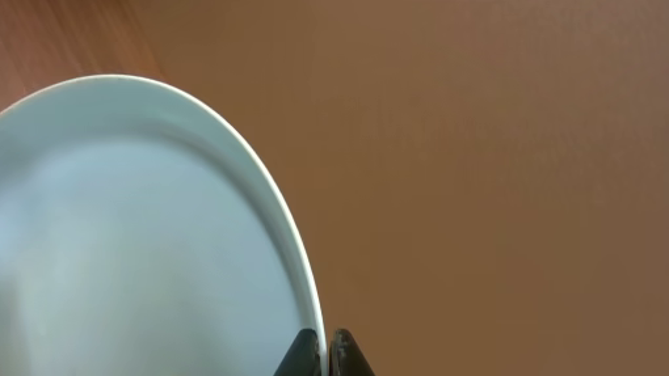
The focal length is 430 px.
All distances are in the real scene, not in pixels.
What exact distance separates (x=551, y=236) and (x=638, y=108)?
0.12m

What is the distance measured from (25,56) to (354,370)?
0.49 m

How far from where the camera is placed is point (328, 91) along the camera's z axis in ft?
1.53

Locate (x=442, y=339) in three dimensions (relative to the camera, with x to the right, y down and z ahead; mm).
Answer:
(108, 153, 427)

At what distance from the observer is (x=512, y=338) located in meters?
0.40

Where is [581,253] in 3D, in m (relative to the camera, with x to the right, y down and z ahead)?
(0.214, 0.057, 0.371)

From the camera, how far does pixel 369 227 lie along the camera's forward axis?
0.46 meters

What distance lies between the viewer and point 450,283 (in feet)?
1.38

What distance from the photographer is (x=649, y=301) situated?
0.35 meters

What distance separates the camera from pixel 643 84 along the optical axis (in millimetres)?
348

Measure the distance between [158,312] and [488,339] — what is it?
14.01 inches

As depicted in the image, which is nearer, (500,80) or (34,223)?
(34,223)

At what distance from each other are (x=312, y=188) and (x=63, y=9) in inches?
14.23

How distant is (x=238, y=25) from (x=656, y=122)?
17.23 inches

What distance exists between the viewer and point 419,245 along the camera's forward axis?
0.43 meters

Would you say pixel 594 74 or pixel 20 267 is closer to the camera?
pixel 20 267

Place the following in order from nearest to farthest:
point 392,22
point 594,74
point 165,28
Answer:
point 594,74 → point 392,22 → point 165,28

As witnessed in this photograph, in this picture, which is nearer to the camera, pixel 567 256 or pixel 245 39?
pixel 567 256

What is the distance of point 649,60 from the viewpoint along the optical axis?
0.34 m

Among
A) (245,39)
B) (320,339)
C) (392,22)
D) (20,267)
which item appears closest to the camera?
(320,339)

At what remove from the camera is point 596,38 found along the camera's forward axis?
35.9cm

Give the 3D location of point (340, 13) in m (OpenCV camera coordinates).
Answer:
(0.006, -0.186, 0.456)
